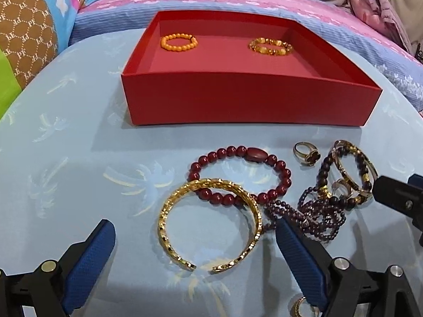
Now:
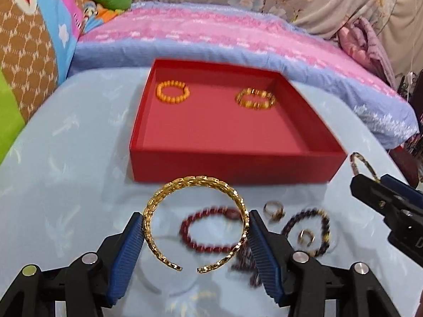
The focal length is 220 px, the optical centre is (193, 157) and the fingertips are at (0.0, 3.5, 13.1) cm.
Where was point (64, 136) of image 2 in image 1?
[59, 92]
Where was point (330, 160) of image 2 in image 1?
[364, 94]
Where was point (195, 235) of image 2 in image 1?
[208, 182]
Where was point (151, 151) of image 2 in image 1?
[146, 76]
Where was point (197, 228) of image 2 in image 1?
[211, 172]
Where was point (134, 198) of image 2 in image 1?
[131, 143]
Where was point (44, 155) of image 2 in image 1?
[37, 114]
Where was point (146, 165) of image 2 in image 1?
[145, 99]
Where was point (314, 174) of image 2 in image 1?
[346, 113]
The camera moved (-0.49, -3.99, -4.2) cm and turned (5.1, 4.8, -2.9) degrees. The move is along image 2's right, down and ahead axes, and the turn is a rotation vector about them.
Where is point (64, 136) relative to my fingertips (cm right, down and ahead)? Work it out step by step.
Match in image 1: (59, 92)
Lens distortion: too large to triangulate
Depth by eye ≈ 26.2 cm
Right of the camera ≈ -17.6 cm
Down from the camera ≈ -3.0 cm
From the fingertips = (right, down, depth) − fingertips = (-17.6, -3.0, 26.2) − (0.0, 3.5, 13.1) = (-17.6, -6.5, 13.1) cm
Is that point where the fingertips would close? no
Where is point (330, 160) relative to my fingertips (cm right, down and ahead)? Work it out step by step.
Match in image 1: (364, 94)
Lens distortion: too large to triangulate
Depth by eye ≈ 21.3 cm
Right of the camera ≈ 15.4 cm
Down from the camera ≈ 0.3 cm
From the fingertips = (right, down, depth) − fingertips = (15.4, 0.3, 21.3) − (0.0, 3.5, 13.1) = (15.4, -3.2, 8.2) cm
Is that point where the fingertips would close? no
